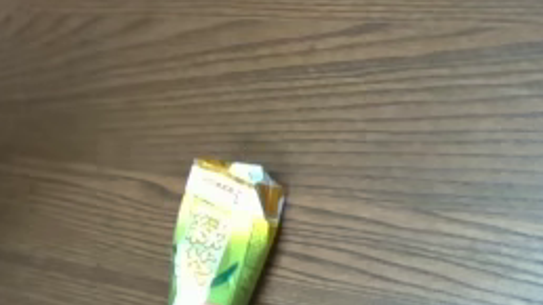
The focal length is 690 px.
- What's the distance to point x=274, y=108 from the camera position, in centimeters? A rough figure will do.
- ~47cm
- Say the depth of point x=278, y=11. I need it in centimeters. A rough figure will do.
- ~50cm
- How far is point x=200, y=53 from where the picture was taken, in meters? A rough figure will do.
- ~0.52m
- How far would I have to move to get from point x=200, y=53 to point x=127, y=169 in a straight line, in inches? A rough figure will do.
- ~4in
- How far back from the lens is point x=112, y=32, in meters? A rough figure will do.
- ~0.56m
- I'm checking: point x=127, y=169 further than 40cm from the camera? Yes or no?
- yes
